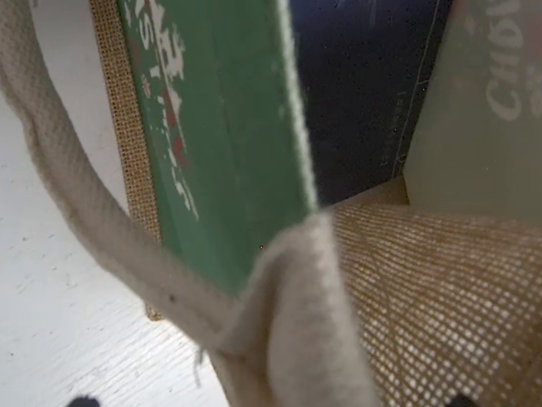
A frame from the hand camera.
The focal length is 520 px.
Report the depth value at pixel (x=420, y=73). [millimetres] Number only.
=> 268
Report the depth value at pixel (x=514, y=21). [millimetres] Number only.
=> 217
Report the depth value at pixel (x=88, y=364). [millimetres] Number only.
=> 289
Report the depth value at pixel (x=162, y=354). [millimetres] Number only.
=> 302
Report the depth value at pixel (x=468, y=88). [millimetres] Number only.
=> 251
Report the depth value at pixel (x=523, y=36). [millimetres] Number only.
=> 214
